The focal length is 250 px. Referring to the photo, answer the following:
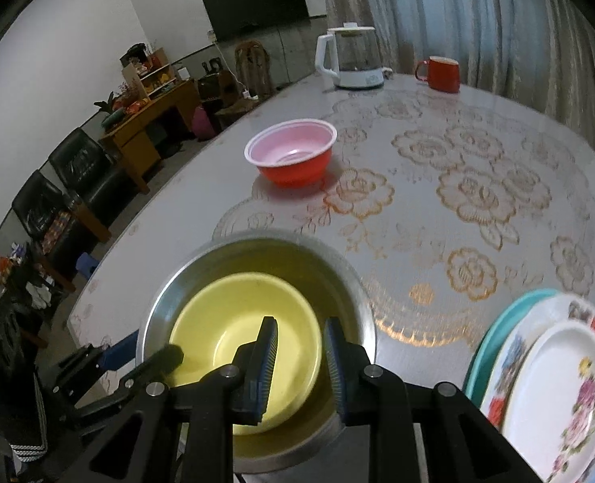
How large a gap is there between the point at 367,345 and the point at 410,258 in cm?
11.6

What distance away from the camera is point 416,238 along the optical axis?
0.222m

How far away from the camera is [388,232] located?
0.235 metres

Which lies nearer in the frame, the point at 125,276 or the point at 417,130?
the point at 125,276

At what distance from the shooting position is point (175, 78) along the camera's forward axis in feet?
7.342

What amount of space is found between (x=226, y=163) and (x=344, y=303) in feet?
1.094

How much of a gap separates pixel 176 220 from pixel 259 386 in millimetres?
313

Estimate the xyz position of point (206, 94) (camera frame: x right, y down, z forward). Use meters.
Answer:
(-0.976, -1.603, 2.204)

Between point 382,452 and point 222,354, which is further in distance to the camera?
point 222,354

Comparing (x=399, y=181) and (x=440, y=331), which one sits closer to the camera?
(x=440, y=331)

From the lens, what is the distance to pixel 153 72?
2048 millimetres

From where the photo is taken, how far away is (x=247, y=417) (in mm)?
60

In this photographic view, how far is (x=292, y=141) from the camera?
333mm

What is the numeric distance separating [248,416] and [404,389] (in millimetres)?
50

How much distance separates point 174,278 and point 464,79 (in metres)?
1.873

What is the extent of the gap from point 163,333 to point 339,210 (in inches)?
8.44

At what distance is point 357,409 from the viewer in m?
0.060

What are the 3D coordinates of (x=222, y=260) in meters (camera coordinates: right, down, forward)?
(-0.063, 0.015, 0.200)

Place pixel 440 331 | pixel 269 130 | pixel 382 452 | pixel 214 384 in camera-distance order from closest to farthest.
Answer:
pixel 382 452 < pixel 214 384 < pixel 440 331 < pixel 269 130

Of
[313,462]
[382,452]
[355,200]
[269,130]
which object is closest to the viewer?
[382,452]

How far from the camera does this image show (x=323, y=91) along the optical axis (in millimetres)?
547

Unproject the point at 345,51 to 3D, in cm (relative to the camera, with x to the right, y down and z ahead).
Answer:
(10.9, -45.8, 45.2)

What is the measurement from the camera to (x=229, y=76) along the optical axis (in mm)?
1999
